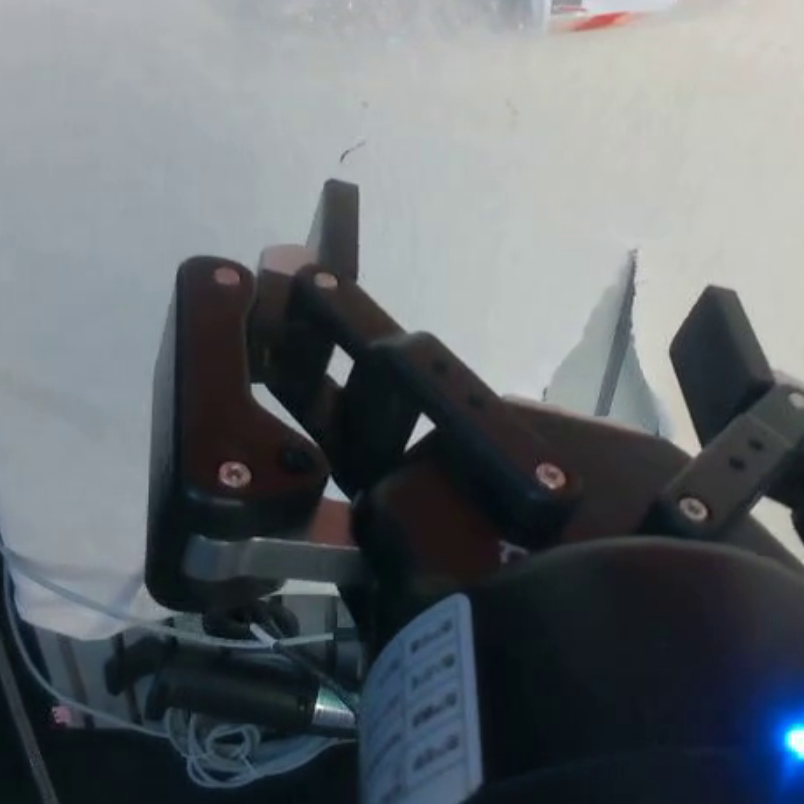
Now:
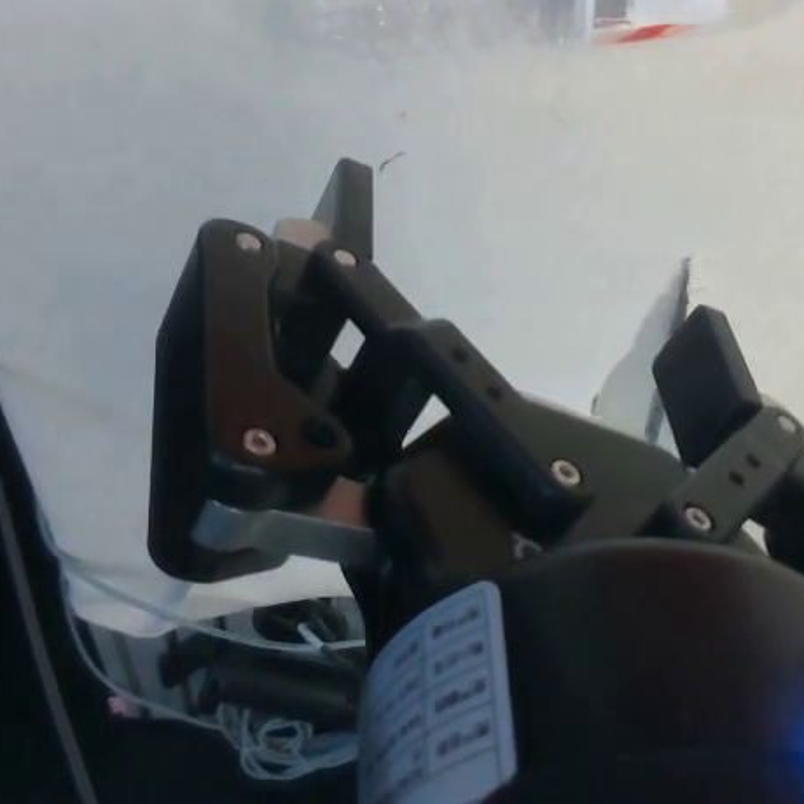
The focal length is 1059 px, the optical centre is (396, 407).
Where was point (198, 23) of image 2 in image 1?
[168, 7]
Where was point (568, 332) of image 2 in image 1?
[521, 323]
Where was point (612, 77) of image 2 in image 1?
[566, 70]
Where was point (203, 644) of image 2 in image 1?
[152, 647]
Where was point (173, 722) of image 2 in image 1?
[119, 731]
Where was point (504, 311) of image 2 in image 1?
[460, 301]
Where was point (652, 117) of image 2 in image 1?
[603, 110]
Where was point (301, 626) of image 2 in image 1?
[253, 627]
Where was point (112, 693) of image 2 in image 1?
[56, 702]
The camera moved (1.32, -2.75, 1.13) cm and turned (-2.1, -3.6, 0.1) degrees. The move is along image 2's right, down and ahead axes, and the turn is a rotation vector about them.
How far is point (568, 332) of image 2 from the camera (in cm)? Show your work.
In image 1: (521, 323)
Lens distortion: small
Without the rotation = (521, 323) rotated by (2.1, 3.6, -0.1) degrees = (589, 283)
Disparity in y = 283 - 332 = -49 px
Pixels from centre = 283 - 407 = -124 px
Depth = (focal length × move down - pixels from centre × move ahead) / disparity = (1059 × (-2.75) - (-124) × 1.13) / (-49) = (-2912.25 - (-140.12)) / (-49) = -2772.13 / (-49) = 56.6 cm
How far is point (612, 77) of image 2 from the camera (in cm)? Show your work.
In image 1: (566, 70)
Lens distortion: small
Without the rotation = (566, 70) rotated by (2.1, 3.6, -0.1) degrees = (637, 22)
Disparity in y = 22 - 77 = -55 px
Pixels from centre = 22 - 407 = -385 px
Depth = (focal length × move down - pixels from centre × move ahead) / disparity = (1059 × (-2.75) - (-385) × 1.13) / (-55) = (-2912.25 - (-435.05)) / (-55) = -2477.2 / (-55) = 45.0 cm
